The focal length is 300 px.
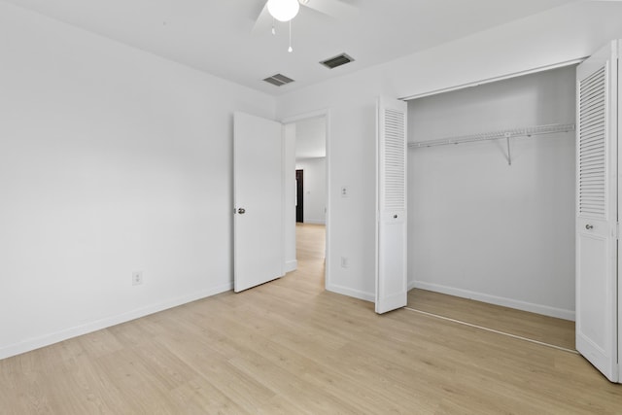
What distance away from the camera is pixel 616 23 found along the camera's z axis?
80.5 inches

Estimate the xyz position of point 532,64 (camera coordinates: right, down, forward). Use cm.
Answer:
(176, -114, 237)

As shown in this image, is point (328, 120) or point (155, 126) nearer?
point (155, 126)

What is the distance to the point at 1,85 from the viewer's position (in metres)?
2.10

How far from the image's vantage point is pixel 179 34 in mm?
2549

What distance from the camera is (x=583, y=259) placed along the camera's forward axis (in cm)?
210

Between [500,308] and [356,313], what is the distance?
1.46 m

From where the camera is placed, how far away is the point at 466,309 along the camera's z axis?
3.00 m

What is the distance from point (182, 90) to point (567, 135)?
3.75m

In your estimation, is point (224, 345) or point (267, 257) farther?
point (267, 257)

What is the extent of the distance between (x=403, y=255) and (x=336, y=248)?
81 cm

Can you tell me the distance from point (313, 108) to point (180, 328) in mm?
2819

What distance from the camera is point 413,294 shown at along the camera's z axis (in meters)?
3.45

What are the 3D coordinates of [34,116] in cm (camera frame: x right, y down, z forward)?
(-208, -69, 224)

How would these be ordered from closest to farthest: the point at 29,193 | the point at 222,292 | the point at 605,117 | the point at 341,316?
1. the point at 605,117
2. the point at 29,193
3. the point at 341,316
4. the point at 222,292

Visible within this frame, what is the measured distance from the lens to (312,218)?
11.5 meters

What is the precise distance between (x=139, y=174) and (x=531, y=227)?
3818mm

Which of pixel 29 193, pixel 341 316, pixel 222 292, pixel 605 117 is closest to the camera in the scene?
pixel 605 117

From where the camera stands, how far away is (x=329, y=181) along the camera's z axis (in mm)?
3580

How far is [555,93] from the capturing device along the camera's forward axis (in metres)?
2.75

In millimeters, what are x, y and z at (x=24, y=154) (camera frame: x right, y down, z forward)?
(-2108, -394, 2193)

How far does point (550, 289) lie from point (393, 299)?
4.80ft

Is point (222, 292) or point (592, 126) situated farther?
point (222, 292)
